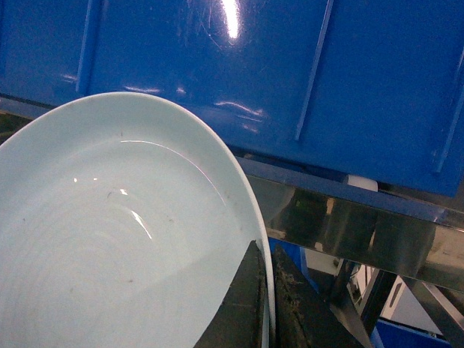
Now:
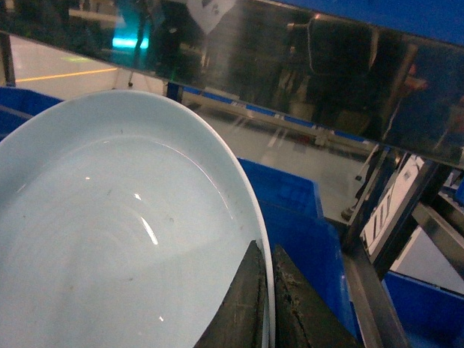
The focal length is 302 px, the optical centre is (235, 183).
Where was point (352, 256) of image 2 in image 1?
[342, 308]
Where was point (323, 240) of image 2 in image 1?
hidden
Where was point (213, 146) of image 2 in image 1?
moved
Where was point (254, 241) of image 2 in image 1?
on the gripper
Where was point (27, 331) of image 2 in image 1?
out of view
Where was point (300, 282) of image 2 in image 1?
on the gripper
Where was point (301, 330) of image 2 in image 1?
on the gripper
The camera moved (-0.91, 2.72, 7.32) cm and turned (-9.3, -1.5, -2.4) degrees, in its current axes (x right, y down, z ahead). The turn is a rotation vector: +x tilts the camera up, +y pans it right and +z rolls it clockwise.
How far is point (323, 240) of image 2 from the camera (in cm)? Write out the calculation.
Match in image 1: hidden, so can't triangulate
Depth ≈ 50.7 cm
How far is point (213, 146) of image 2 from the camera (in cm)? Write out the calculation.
Match in image 1: it moved, so can't triangulate
Depth ≈ 10.6 cm
